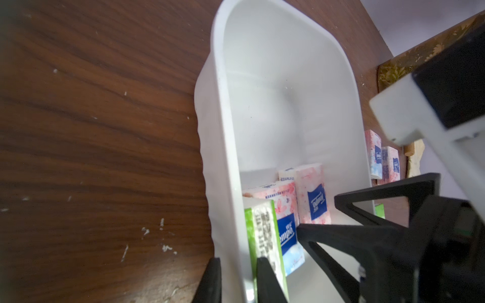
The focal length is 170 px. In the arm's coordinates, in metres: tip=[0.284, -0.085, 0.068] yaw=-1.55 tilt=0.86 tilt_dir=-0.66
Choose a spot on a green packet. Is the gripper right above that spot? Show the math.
Green packet: at (262, 236)
Where the gripper would land: (242, 259)
Gap right in the image ≈ 0.012 m
Gap up in the image ≈ 0.010 m
Image right, in the arm's axes = (cos(yaw), sin(yaw)) = (cos(-1.55), sin(-1.55)) = (0.021, -1.000)
Image up, in the arm's axes = (-sin(yaw), cos(yaw)) = (1.000, 0.021)
Move = gap right × image right + gap up × image up = 0.012 × (0.021, -1.000) + 0.010 × (1.000, 0.021) = (0.010, -0.012) m
New position = tip + move = (0.284, -0.085) + (0.010, -0.012) = (0.294, -0.097) m
Length of the move = √(0.010² + (-0.012)²) = 0.016 m
Lined up (within 0.02 m)? 0.016 < 0.02, so yes
